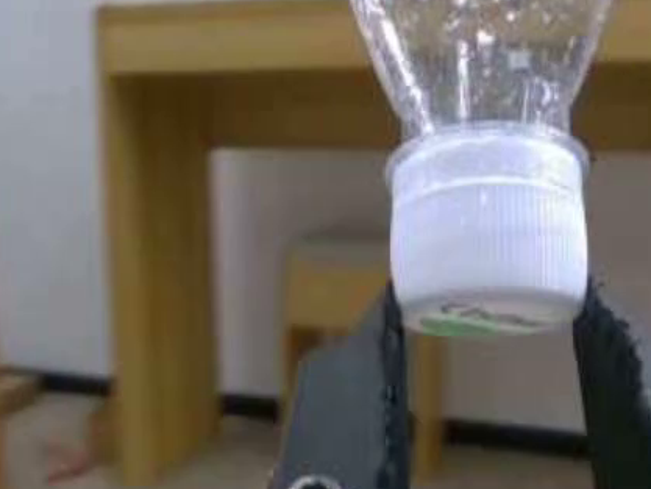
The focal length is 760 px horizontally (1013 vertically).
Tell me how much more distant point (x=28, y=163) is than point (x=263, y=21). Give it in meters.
0.9 metres

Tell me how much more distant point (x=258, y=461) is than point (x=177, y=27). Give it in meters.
0.3 metres

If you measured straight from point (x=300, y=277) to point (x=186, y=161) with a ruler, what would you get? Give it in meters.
0.4 metres

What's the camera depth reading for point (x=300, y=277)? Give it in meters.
1.7 metres

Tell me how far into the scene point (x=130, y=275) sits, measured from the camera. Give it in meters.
1.7 metres

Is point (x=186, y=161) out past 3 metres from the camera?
no

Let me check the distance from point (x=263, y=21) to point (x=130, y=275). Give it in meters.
0.5 metres

